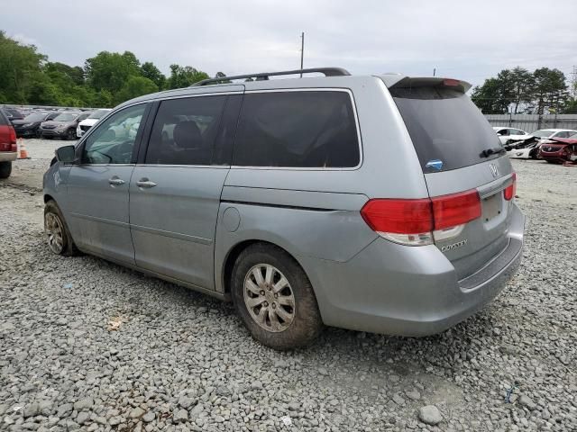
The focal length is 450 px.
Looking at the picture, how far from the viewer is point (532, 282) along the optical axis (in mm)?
4301

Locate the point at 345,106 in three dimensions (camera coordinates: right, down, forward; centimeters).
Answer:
(35, -67, 274)

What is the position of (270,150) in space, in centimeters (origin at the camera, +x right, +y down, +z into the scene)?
(-12, -44, 299)

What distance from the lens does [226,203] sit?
122 inches

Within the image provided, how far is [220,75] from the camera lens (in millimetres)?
4344

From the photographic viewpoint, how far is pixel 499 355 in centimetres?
305

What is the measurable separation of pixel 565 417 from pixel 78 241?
4.37 metres

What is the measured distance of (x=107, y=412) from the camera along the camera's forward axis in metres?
2.49

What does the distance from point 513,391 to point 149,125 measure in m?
3.35

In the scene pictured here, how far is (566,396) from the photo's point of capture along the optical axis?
8.58 ft

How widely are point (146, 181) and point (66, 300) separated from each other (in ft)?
4.24

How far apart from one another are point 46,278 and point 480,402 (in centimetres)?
395

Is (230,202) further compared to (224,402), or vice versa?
(230,202)

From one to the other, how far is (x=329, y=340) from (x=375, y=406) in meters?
0.73

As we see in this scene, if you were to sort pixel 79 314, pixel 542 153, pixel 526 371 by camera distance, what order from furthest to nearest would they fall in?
pixel 542 153
pixel 79 314
pixel 526 371

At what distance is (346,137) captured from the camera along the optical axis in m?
2.68

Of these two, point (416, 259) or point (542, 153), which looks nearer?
point (416, 259)

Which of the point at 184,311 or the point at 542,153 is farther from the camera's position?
the point at 542,153

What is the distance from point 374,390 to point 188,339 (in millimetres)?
1371

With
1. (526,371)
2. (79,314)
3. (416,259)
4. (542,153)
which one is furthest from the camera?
(542,153)

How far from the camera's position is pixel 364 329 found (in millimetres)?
2664

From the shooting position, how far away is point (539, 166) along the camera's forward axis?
17.0 meters

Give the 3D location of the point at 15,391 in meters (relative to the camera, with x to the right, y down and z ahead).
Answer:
(-1.62, 1.04, 2.65)
